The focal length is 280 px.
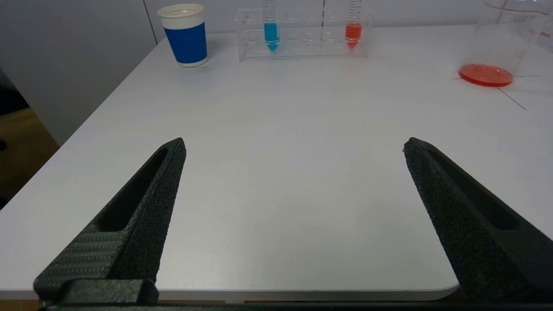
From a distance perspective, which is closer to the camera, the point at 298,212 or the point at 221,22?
the point at 298,212

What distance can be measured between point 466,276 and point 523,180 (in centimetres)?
27.1

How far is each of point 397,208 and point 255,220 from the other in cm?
13.0

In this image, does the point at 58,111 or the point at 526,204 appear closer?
the point at 526,204

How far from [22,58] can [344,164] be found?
2.902 ft

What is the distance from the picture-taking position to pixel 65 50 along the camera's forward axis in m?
0.709

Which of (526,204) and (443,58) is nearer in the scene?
(526,204)

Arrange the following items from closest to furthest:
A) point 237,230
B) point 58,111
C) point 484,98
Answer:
point 237,230, point 484,98, point 58,111

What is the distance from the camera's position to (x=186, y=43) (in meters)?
0.487

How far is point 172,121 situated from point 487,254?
0.373 metres

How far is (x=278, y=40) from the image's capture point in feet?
1.680

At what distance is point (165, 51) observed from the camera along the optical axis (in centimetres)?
59.4

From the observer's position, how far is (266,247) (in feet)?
0.757

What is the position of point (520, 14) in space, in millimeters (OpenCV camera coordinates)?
(318, -179, 357)

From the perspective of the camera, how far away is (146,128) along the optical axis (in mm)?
370

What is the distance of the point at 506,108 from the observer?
1.210 ft

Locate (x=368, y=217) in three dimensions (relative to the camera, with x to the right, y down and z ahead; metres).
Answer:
(0.084, 0.057, 0.248)

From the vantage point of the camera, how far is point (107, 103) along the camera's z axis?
428 mm

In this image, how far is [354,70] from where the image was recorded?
1.567 feet

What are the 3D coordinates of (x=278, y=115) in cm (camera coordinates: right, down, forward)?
(0.6, -5.1, 37.9)

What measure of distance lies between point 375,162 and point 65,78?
2.802ft

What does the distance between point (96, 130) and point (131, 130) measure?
0.170 feet

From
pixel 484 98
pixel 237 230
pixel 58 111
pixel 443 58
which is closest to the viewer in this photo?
pixel 237 230
